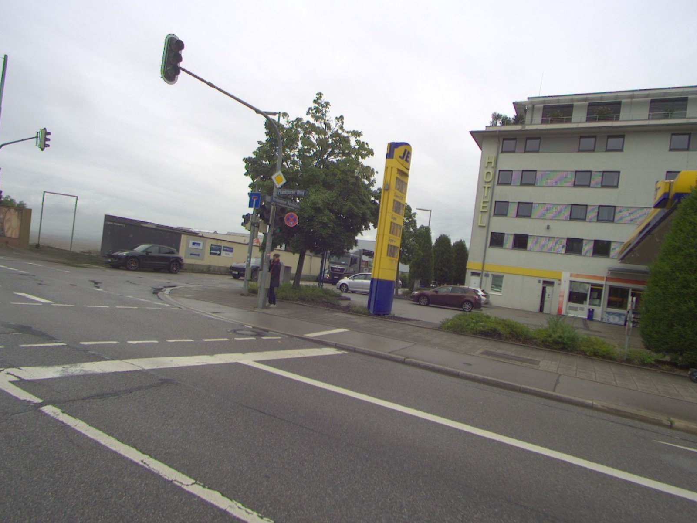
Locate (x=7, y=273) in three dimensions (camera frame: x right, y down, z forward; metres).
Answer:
(-11.24, 0.39, 13.99)

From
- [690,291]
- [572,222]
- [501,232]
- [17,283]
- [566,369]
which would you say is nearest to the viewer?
[566,369]

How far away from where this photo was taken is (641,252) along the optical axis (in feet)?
85.5

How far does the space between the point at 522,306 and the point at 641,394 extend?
3058 centimetres

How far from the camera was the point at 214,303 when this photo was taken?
533 inches

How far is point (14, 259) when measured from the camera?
67.4 ft

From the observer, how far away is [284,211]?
44.3ft

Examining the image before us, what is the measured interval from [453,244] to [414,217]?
1666 centimetres

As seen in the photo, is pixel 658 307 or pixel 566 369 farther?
pixel 658 307

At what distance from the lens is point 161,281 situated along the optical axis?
19.8 meters

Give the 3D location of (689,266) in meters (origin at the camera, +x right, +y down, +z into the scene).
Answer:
(8.42, 0.14, 10.74)

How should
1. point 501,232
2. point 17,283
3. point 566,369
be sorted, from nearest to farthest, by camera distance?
1. point 566,369
2. point 17,283
3. point 501,232

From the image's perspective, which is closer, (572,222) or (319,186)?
(319,186)

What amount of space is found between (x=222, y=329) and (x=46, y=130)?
59.0 ft

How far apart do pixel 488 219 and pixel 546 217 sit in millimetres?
4764

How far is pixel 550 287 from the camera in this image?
35.9m

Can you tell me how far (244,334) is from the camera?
8862 millimetres

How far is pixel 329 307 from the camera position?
1505cm

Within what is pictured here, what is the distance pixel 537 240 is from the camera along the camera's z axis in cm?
3689

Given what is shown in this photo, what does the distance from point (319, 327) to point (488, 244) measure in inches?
1214

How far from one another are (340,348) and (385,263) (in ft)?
20.5

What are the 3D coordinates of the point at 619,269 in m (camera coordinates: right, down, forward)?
(20.96, 0.61, 33.51)

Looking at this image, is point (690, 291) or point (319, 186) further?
point (319, 186)
